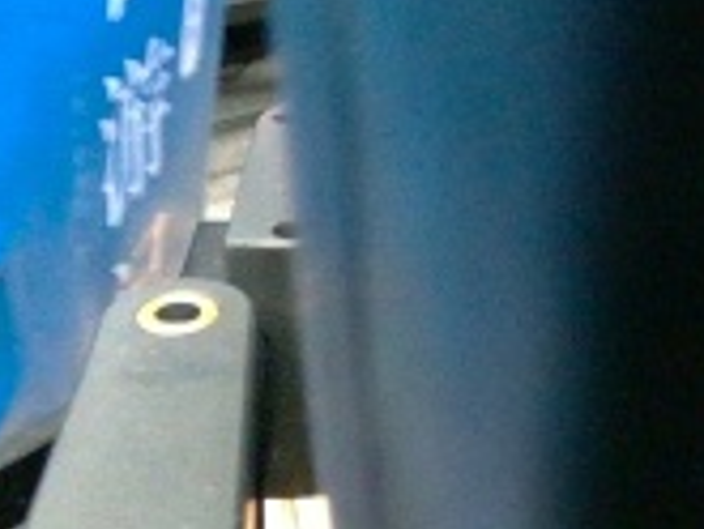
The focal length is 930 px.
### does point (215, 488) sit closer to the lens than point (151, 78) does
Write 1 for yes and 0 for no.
1

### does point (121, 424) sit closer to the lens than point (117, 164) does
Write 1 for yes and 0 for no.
1

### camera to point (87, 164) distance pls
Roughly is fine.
13 cm

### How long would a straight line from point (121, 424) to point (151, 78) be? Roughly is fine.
9 cm

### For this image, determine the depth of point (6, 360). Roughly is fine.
12 cm

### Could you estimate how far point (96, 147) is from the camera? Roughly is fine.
13 cm

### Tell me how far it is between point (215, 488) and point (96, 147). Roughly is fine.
8 cm

